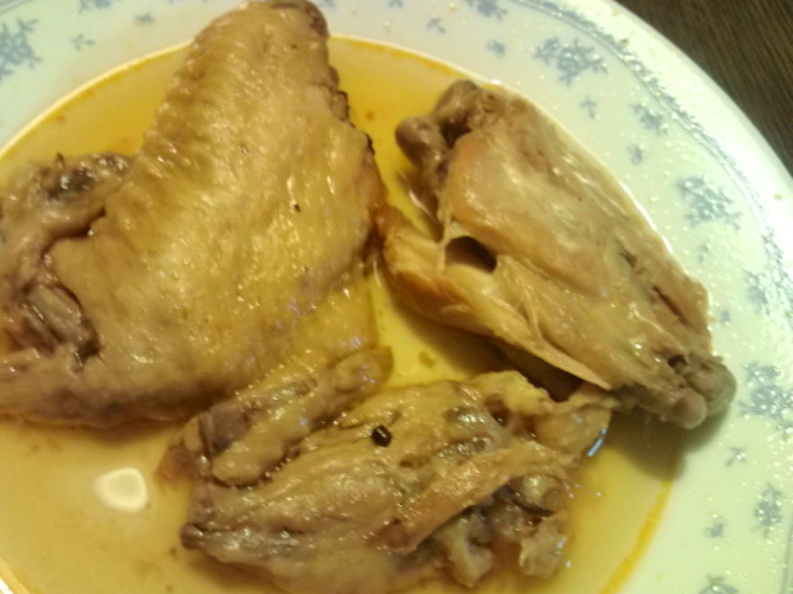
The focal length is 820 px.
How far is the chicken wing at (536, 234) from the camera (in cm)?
19.5
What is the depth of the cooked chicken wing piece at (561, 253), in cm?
19.5
